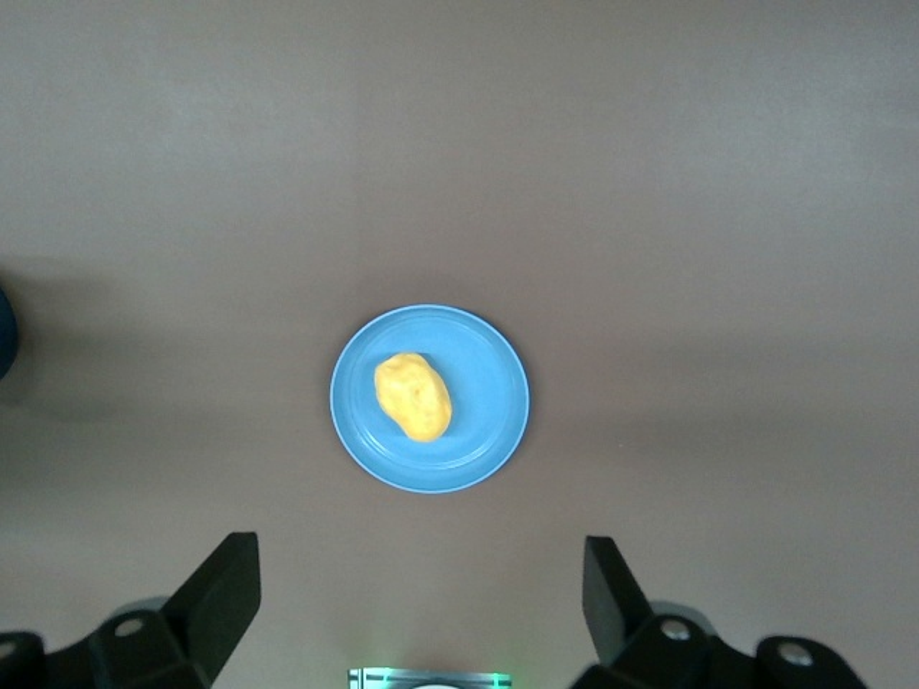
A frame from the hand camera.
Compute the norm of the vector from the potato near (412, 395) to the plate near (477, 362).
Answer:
7.9 cm
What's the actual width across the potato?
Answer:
5.9 cm
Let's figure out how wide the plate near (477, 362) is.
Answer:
19.9 cm
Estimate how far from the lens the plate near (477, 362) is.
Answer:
55.7 cm
